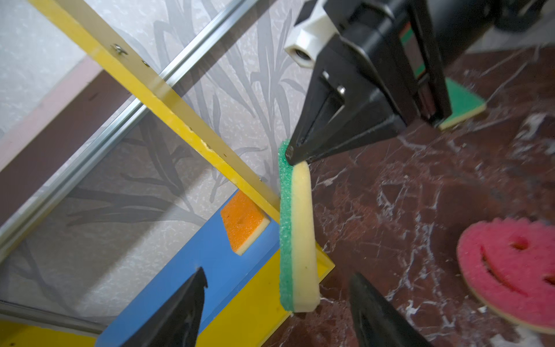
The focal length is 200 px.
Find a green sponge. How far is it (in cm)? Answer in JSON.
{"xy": [299, 289], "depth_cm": 10.7}
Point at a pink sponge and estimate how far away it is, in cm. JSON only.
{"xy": [506, 251], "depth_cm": 21.4}
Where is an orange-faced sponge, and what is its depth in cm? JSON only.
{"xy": [245, 219], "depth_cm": 32.1}
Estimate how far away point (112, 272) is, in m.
0.508
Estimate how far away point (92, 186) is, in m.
0.428
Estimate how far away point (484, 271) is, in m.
0.215
